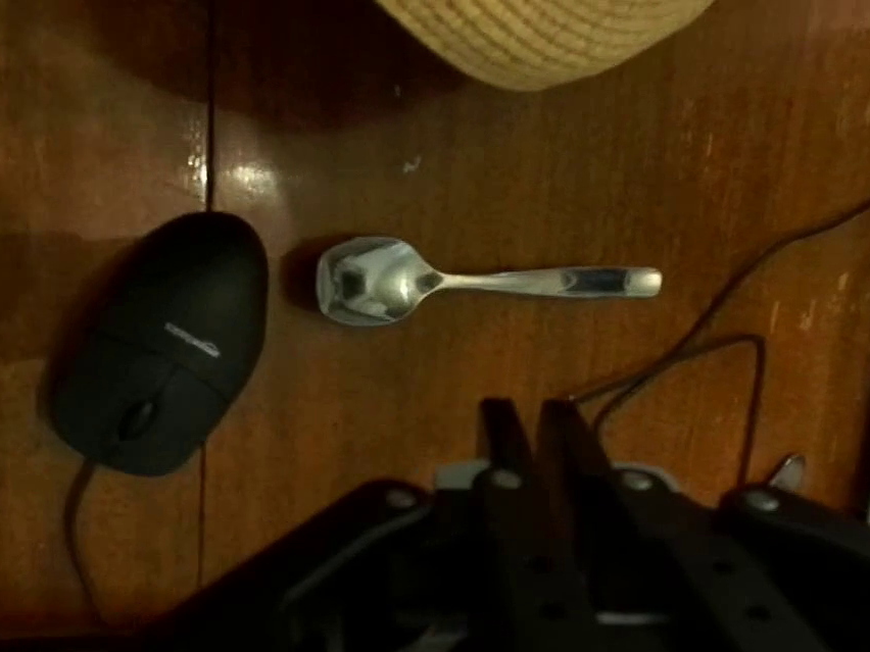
Question: how long is the thing, the black mouse
Answer: approximately 10.6 cm

Question: Which object lies further away from the lens, the spoon handle or the shiny metal spoon?
Answer: the spoon handle

Question: Let's figure out how wide the black mouse is.
Answer: approximately 6.0 cm

Question: How far into the scene is the black mouse, counting from the camera?
Answer: approximately 27.1 cm

Question: how far apart the spoon handle located at (561,282) and the black mouse located at (156,368)
Answer: approximately 19.7 cm

